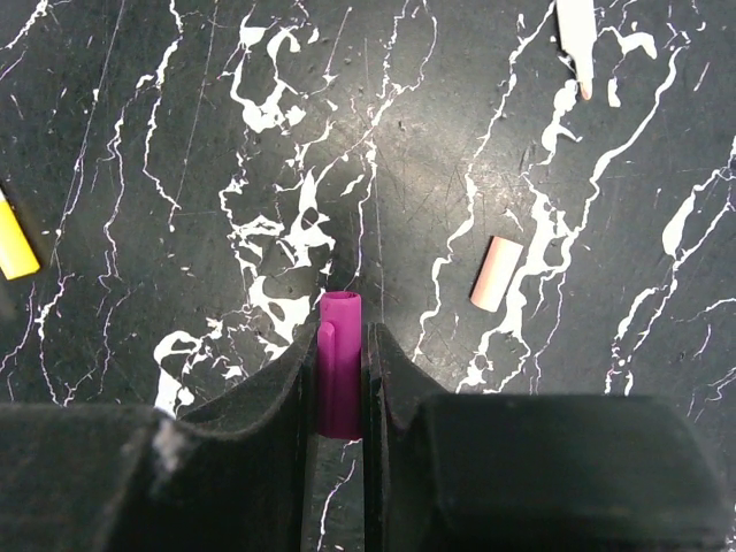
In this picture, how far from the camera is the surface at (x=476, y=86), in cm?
roughly 18.1cm

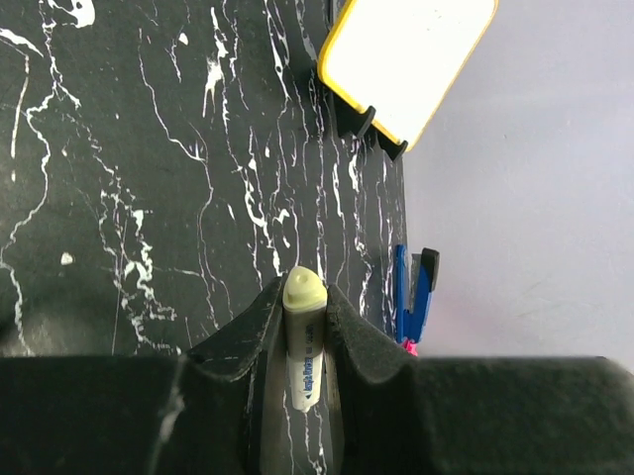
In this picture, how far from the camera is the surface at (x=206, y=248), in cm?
roughly 21.4cm

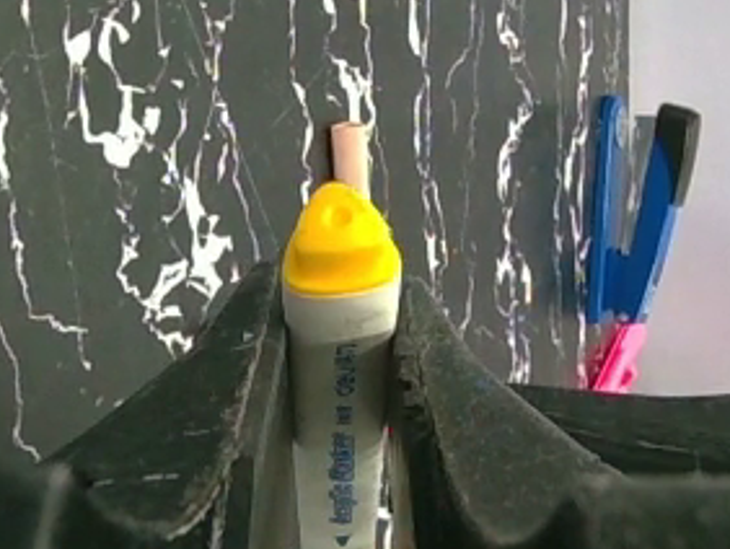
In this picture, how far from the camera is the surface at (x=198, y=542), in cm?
roughly 5.7cm

